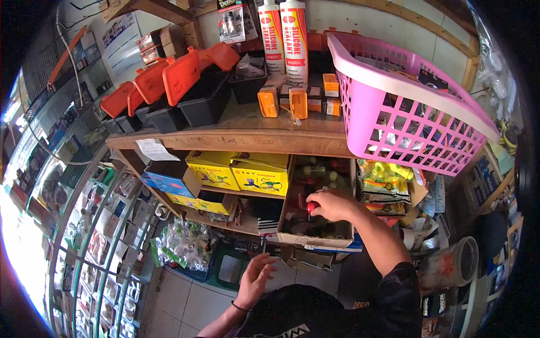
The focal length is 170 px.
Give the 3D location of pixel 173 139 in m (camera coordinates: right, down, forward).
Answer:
(-0.202, -0.073, 0.345)

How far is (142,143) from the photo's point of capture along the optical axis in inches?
14.97

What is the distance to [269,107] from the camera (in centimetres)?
29.9

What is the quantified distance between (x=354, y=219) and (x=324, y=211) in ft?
0.24

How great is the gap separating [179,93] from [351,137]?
311 mm

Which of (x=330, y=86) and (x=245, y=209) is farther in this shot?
(x=245, y=209)

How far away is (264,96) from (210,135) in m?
0.13

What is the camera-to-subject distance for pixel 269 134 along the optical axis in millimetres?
297

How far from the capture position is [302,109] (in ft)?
0.94

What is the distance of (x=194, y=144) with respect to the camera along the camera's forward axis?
1.129 feet

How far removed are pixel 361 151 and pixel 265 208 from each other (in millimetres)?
534

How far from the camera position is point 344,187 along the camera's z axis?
1.586 ft

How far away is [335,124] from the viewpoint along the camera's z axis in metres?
0.29

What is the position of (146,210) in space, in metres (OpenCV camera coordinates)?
(-0.934, 0.307, 1.131)

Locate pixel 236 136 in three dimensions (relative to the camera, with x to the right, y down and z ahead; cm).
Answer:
(-5.1, -6.6, 31.3)

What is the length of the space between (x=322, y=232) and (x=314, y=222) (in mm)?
39

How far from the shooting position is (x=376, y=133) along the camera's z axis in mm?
190

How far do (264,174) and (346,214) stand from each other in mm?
229

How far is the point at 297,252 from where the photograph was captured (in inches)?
41.40
